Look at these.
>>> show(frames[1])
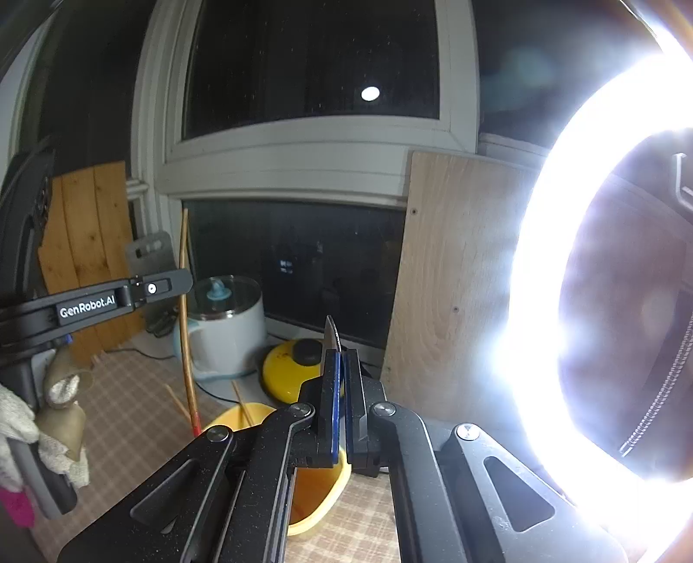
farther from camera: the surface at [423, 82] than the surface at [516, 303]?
yes

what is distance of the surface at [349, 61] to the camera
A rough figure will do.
12 inches

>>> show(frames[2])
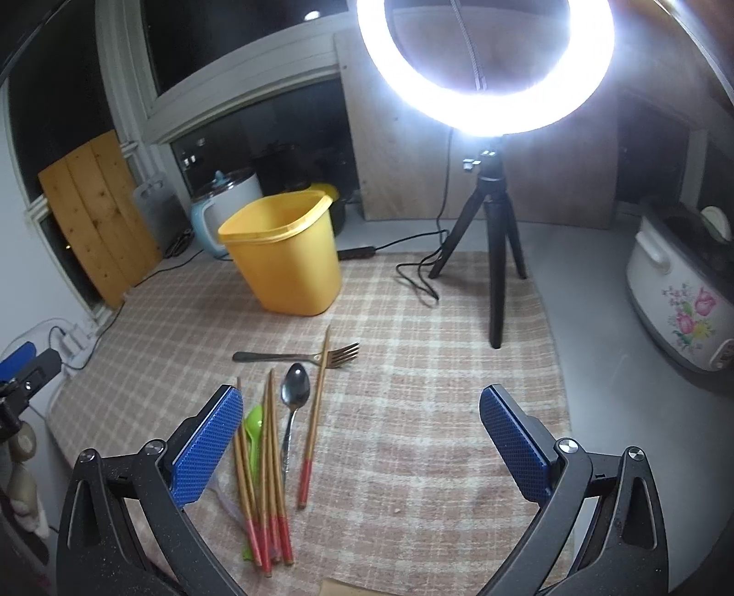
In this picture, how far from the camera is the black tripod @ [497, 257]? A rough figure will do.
10 inches

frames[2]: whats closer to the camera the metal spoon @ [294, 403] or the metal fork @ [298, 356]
the metal spoon

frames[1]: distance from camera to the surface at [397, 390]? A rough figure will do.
16 inches

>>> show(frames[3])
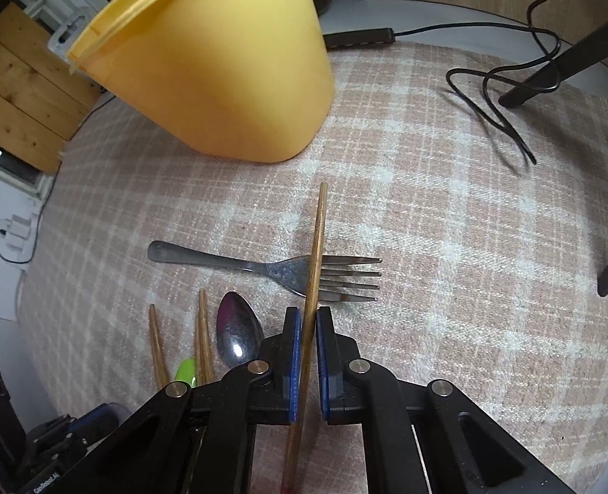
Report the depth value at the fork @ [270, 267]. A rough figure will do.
6 inches

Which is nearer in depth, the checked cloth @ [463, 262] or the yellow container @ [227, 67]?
the yellow container

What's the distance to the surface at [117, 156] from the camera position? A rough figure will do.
10 inches

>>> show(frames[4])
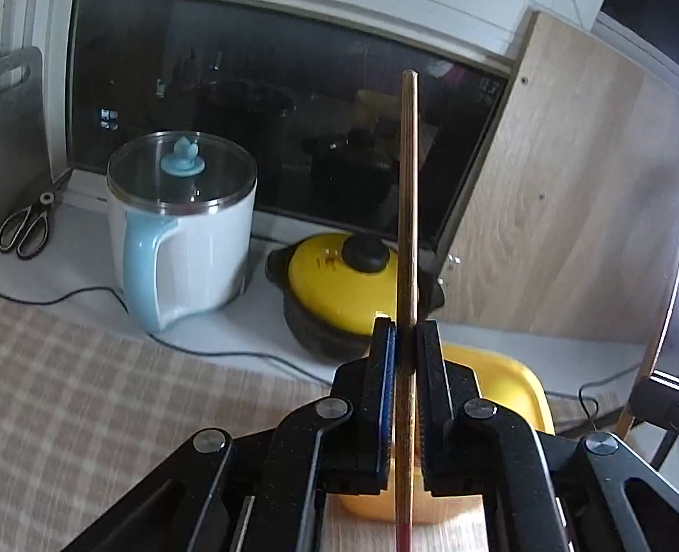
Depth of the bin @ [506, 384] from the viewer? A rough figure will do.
11 inches

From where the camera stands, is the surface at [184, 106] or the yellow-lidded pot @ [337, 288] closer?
the yellow-lidded pot @ [337, 288]

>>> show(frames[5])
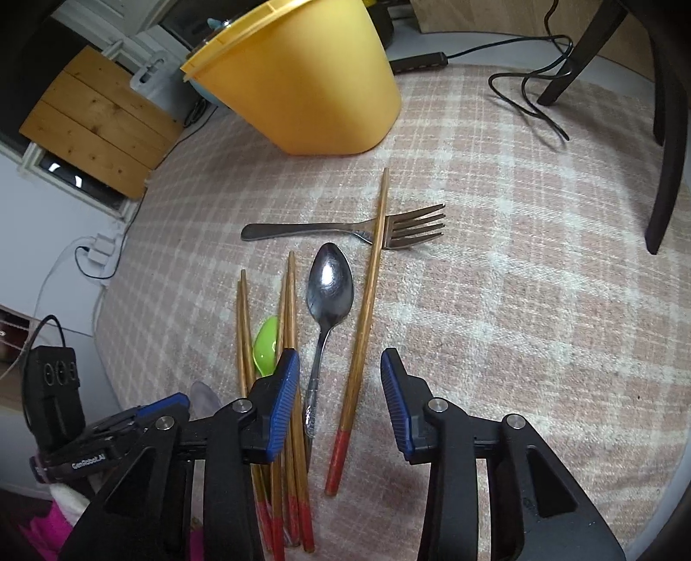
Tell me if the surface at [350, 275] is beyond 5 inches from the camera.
yes

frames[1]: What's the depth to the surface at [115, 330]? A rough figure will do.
19 inches

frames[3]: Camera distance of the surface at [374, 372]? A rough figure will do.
3 inches

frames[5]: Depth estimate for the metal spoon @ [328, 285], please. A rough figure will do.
6 inches

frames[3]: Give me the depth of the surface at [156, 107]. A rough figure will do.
5 inches

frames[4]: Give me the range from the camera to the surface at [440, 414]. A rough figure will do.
3 inches

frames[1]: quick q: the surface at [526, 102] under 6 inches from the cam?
no

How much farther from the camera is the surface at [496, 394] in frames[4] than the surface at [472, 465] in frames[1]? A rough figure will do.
10 inches

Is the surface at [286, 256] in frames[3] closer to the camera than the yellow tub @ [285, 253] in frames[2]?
yes

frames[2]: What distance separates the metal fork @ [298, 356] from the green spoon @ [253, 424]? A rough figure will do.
4 inches

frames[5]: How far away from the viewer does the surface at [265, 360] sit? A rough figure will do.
7 inches

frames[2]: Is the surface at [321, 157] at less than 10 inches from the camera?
no

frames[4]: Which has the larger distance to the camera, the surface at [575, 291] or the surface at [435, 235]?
the surface at [435, 235]

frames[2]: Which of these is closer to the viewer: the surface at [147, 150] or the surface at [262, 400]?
the surface at [262, 400]

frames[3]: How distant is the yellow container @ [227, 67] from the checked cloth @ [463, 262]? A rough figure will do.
6 inches

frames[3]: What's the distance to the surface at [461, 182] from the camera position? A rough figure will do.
5 inches

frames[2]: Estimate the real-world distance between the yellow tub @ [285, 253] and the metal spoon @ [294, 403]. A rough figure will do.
7 inches

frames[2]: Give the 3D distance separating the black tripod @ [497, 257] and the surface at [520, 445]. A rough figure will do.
9 inches

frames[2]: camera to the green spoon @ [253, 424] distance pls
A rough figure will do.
10 inches

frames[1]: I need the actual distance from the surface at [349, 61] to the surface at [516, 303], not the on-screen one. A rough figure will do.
17 inches

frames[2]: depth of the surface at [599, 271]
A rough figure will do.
13 inches

